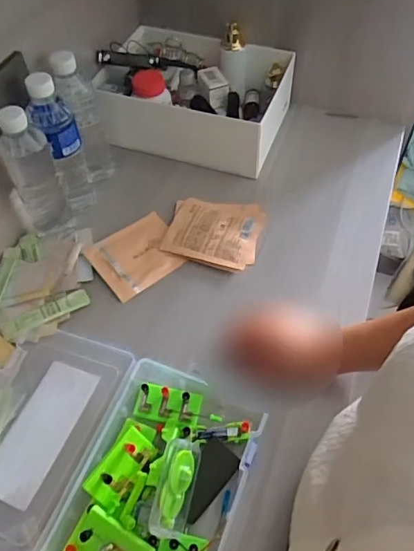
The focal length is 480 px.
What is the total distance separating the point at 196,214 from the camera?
0.720 metres

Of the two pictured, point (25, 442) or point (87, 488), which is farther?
point (25, 442)

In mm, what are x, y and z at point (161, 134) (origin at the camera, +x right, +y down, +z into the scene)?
(-73, -229, 759)

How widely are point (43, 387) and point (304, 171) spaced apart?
0.513m

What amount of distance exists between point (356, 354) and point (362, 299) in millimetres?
181

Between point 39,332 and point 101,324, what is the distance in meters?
0.078

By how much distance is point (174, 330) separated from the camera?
671 mm

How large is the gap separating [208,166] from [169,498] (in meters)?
0.498

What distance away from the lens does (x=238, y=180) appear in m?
0.776

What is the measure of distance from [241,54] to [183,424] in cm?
59.5

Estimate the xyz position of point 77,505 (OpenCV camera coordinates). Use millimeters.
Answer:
(-129, 227, 501)

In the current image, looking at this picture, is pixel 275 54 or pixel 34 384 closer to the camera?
pixel 34 384

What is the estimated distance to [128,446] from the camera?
52.0cm

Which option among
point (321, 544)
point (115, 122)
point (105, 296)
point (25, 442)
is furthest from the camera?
point (115, 122)

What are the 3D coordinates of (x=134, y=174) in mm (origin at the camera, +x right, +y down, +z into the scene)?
(-124, -175, 816)

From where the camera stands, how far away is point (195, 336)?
0.677 meters

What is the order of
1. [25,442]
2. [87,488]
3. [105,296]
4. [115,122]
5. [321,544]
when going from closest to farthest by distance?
[321,544], [87,488], [25,442], [105,296], [115,122]

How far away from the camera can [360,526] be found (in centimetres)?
27.5

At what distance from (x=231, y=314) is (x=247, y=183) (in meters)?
0.225

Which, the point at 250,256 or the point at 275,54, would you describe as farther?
the point at 275,54

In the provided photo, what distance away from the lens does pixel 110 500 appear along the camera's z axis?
0.504 metres

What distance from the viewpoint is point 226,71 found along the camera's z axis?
2.748 ft

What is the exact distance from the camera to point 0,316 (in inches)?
24.97
